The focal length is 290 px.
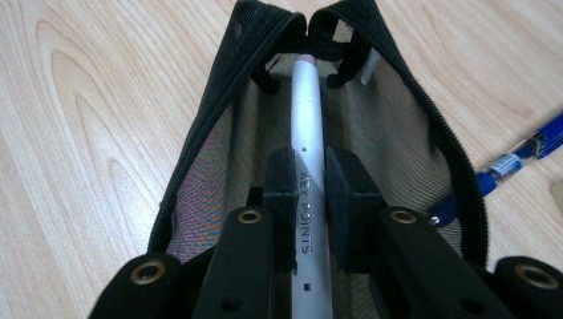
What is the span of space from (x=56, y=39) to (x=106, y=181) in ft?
0.35

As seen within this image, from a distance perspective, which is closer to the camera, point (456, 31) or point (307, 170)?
point (307, 170)

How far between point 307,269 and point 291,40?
0.364 feet

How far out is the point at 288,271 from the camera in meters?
0.08

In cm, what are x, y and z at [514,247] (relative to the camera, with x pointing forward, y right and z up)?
(15.2, 12.4, -4.7)

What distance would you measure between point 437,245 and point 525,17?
8.78 inches

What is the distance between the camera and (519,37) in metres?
0.19

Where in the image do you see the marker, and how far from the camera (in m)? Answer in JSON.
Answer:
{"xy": [310, 133], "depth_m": 0.119}

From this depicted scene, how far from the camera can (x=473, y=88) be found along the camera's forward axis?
7.10 inches

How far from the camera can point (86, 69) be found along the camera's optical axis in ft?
0.60

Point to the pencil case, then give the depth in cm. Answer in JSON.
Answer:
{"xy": [219, 173], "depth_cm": 16.2}

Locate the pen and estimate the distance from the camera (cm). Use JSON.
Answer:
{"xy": [523, 156], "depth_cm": 15.9}

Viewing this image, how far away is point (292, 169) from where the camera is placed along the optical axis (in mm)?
90

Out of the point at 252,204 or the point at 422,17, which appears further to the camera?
the point at 422,17

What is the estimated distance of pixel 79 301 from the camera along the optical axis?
14.3 cm

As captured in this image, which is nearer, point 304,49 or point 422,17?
point 304,49

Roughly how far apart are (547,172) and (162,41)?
0.25 metres

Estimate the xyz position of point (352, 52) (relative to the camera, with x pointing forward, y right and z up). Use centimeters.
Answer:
(14.9, 3.7, 5.5)

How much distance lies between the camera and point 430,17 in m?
0.20

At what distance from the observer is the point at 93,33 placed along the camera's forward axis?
0.623ft
